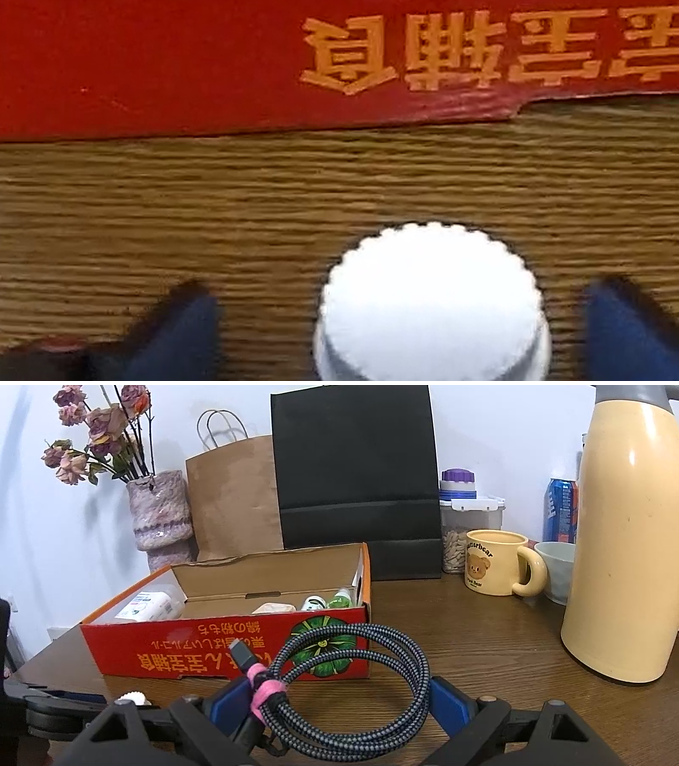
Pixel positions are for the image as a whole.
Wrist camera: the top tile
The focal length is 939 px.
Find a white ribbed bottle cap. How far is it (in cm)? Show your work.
Pixel: (432, 367)
Endpoints: (313, 345), (549, 331)
Apparent span = sqrt((549 - 313)^2 + (345 - 331)^2) = 236 px
Real span ≈ 3.9 cm
Distance = focal length * real span / apparent span = 939 * 3.9 / 236 = 15.5 cm
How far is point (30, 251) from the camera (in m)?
0.19
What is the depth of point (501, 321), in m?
0.15
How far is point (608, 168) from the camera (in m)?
0.20
